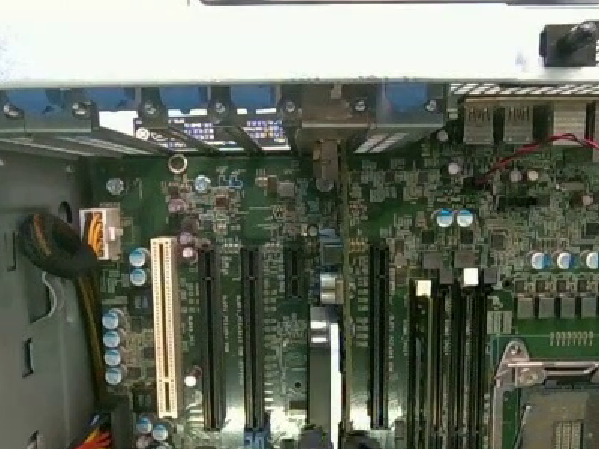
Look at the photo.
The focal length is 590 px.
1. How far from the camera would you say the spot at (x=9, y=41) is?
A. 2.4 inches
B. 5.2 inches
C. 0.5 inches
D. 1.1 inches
B
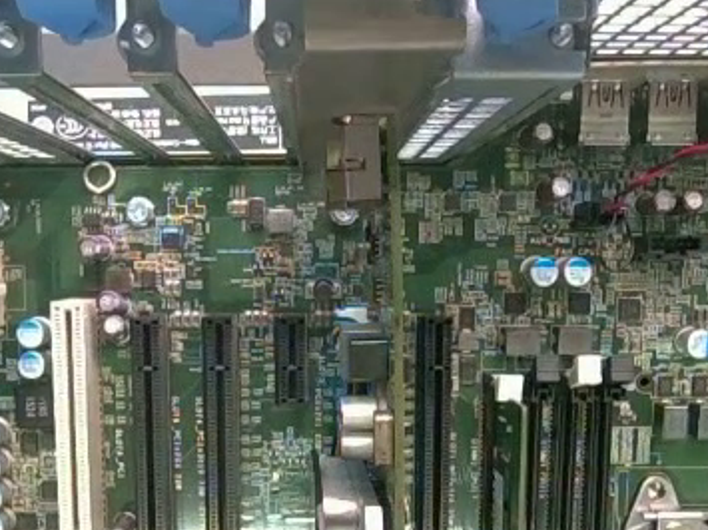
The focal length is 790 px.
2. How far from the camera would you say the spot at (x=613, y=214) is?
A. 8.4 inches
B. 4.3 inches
A
